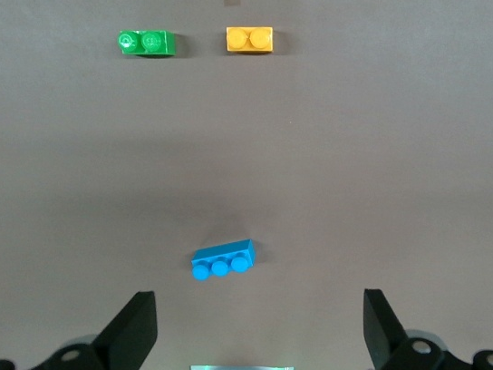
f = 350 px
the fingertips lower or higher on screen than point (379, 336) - Higher.
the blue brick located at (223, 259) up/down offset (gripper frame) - Down: 13 cm.
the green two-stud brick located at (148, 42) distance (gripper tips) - 42 cm.
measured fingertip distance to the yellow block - 39 cm.
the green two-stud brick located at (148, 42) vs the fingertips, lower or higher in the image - Higher.
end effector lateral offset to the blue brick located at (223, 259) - Left: 9 cm.
